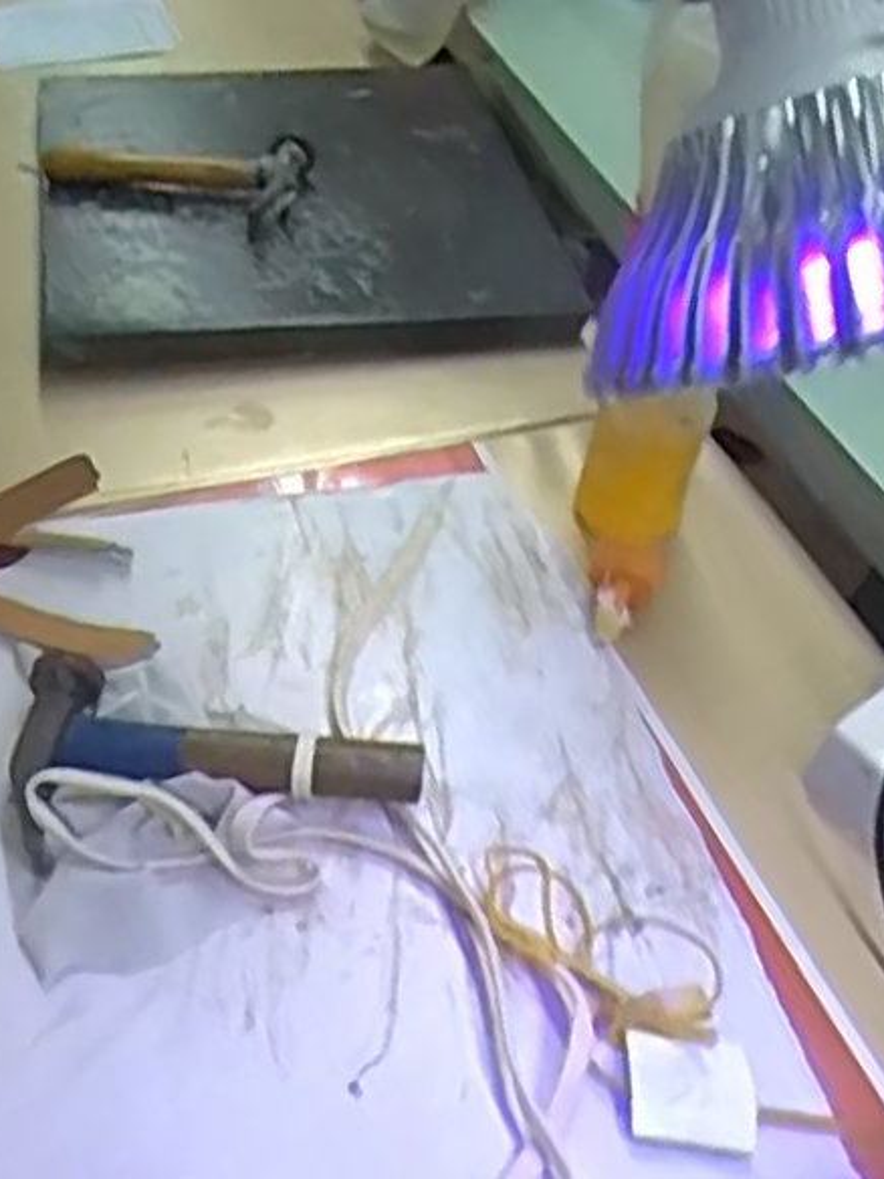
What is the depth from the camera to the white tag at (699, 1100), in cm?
43.4
